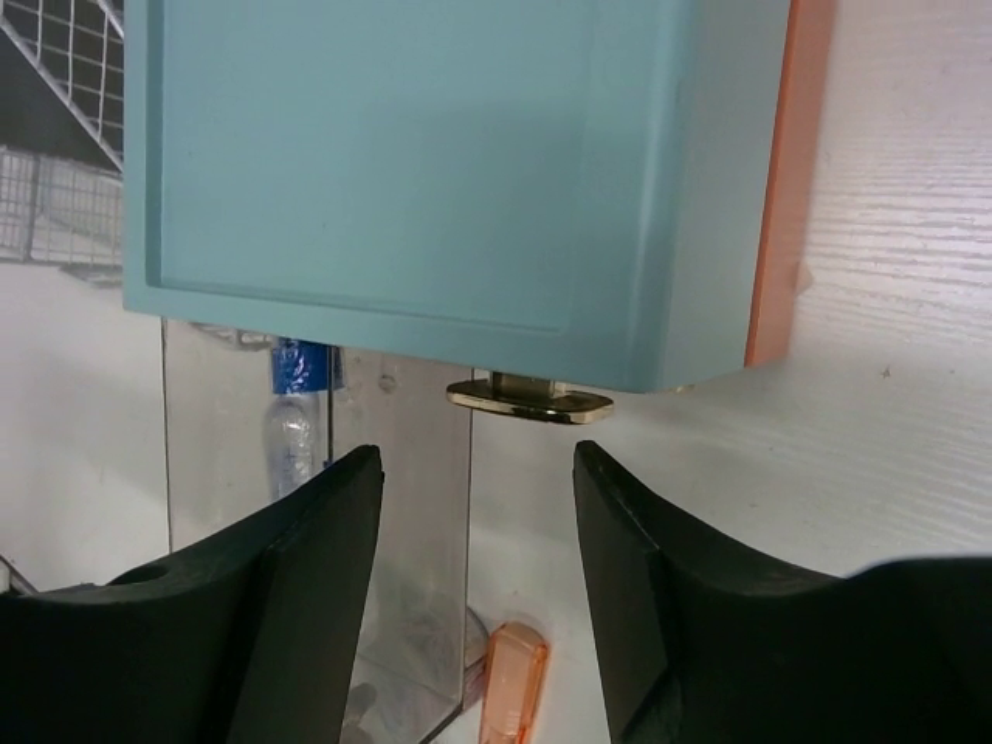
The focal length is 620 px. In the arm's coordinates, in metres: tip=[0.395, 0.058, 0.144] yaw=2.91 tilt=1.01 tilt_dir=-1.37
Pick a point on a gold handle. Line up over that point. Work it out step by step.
Gold handle: at (530, 400)
Going straight down, the gripper lands at: (648, 422)
Offset right in the image ≈ 0.016 m (as if seen from straight overhead; perspective puts the point's pixel left of the landing spot)
Offset up in the image ≈ 0.013 m
Image right, in the arm's axes = (cos(yaw), sin(yaw)) = (cos(2.91), sin(2.91)) = (-0.973, 0.230)
Image up, in the arm's axes = (-sin(yaw), cos(yaw)) = (-0.230, -0.973)
Move = offset right · image right + offset up · image up = 0.016 · (-0.973, 0.230) + 0.013 · (-0.230, -0.973) = (-0.019, -0.009) m
New position = tip + move = (0.395, 0.058) + (-0.019, -0.009) = (0.376, 0.049) m
Distance to move = √((-0.019)² + (-0.009)²) = 0.021 m
Lined up already (within 0.02 m)? 0.021 ≥ 0.02, so no
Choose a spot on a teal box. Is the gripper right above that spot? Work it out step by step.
Teal box: at (403, 171)
Going straight down, the gripper lands at: (648, 422)
Offset right in the image ≈ 0.007 m (as if seen from straight overhead; perspective puts the point's pixel left of the landing spot)
Offset up in the image ≈ 0.059 m
Image right, in the arm's axes = (cos(yaw), sin(yaw)) = (cos(2.91), sin(2.91)) = (-0.973, 0.230)
Image up, in the arm's axes = (-sin(yaw), cos(yaw)) = (-0.230, -0.973)
Move = offset right · image right + offset up · image up = 0.007 · (-0.973, 0.230) + 0.059 · (-0.230, -0.973) = (-0.020, -0.056) m
New position = tip + move = (0.395, 0.058) + (-0.020, -0.056) = (0.375, 0.002) m
Distance to move = √((-0.020)² + (-0.056)²) = 0.059 m
Lined up (within 0.02 m)? 0.059 ≥ 0.02, so no
